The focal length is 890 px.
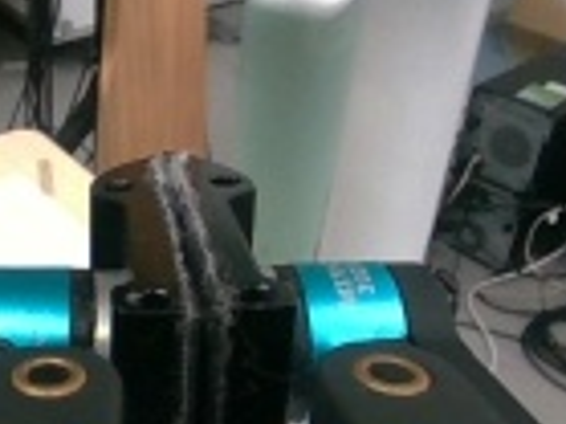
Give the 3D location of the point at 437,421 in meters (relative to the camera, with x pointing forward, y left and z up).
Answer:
(0.068, -0.011, -0.015)

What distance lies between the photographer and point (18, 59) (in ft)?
8.000

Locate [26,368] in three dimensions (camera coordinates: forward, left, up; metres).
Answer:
(0.067, 0.020, -0.012)

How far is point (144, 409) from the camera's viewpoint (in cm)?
8.0

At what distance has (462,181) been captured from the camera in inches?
73.52

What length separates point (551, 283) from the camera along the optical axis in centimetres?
188.0

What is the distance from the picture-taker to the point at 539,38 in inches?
109.81

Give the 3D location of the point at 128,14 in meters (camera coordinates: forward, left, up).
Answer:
(0.125, 0.022, 0.028)

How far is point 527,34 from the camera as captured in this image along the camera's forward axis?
2.827 m

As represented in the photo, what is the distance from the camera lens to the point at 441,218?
1.938 metres

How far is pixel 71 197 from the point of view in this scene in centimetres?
80.3

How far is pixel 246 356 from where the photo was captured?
0.082 meters
